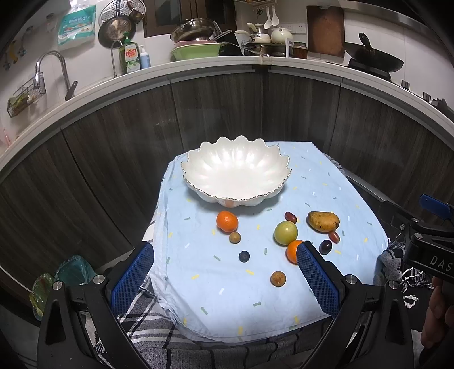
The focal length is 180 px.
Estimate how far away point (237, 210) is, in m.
0.409
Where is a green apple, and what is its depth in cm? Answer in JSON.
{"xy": [285, 233], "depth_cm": 31.0}
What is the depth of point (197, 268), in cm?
30.5
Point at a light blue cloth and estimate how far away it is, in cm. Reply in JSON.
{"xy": [227, 284], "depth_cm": 27.9}
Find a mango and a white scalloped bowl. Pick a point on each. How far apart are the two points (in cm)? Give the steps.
Mango: at (323, 220), depth ≈ 32.4 cm
White scalloped bowl: at (235, 173), depth ≈ 50.5 cm
Gap across the image ≈ 21.1 cm
Depth gap = 50.5 - 32.4 = 18.1 cm
Total distance = √(gap across the image² + depth gap²) = √(21.1² + 18.1²) = 27.8 cm
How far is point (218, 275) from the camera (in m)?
0.294
